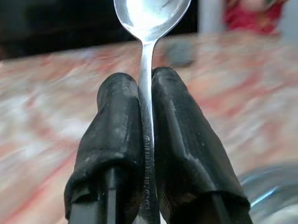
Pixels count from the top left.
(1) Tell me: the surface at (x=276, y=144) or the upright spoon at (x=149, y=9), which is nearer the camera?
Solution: The upright spoon at (x=149, y=9).
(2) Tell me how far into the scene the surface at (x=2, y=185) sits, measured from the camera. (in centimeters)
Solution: 24.9 cm.
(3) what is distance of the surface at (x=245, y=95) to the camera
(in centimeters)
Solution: 40.4 cm.
